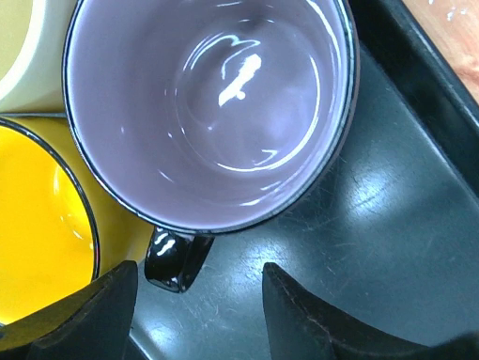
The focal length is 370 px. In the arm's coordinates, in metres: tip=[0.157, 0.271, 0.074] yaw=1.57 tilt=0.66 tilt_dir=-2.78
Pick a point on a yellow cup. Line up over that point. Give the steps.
Yellow cup: at (20, 225)
Where the gripper would land: (198, 271)
Error right in the image ≈ -0.101 m
Error up in the image ≈ 0.008 m
Image right, in the arm's axes = (cos(yaw), sin(yaw)) = (cos(1.57), sin(1.57)) = (0.001, 1.000)
Image up, in the arm's axes = (-sin(yaw), cos(yaw)) = (-1.000, 0.001)
Move = error right × image right + error up × image up = -0.101 × (0.001, 1.000) + 0.008 × (-1.000, 0.001) = (-0.008, -0.101) m
Target = tip + move = (0.157, 0.271) + (-0.008, -0.101) = (0.149, 0.170) m
Length of the move = √((-0.008)² + (-0.101)²) = 0.101 m
Lined up before moving (within 0.02 m)? 0.101 ≥ 0.02, so no
